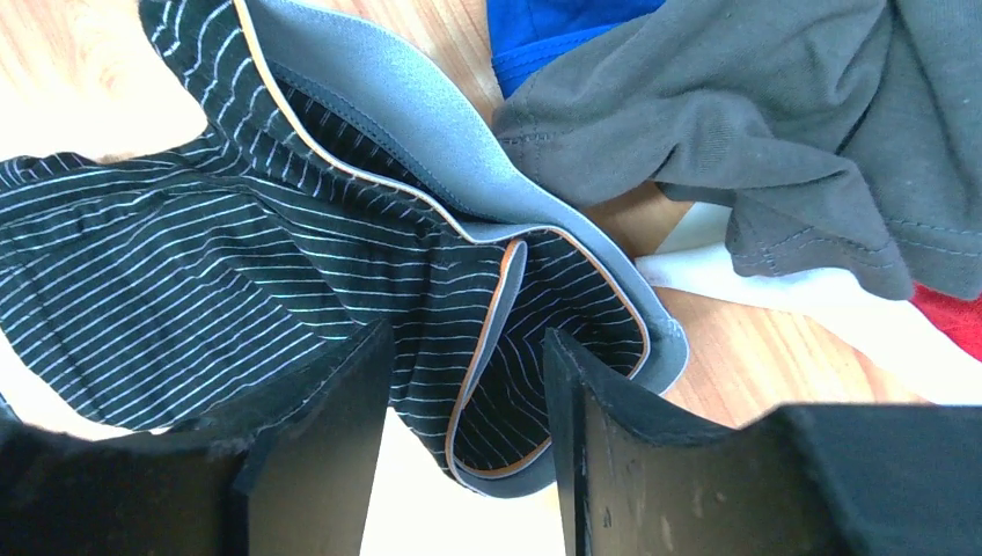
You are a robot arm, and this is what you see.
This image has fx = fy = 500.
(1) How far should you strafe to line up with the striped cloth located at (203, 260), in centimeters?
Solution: Left: 10 centimeters
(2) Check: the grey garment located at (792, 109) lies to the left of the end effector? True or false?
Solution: False
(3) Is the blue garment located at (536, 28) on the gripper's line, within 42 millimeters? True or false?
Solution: False
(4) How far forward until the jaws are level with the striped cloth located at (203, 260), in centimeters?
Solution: 4 centimeters
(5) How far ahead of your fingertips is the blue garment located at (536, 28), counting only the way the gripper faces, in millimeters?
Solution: 72 millimeters
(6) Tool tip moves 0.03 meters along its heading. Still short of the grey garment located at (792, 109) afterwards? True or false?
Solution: False
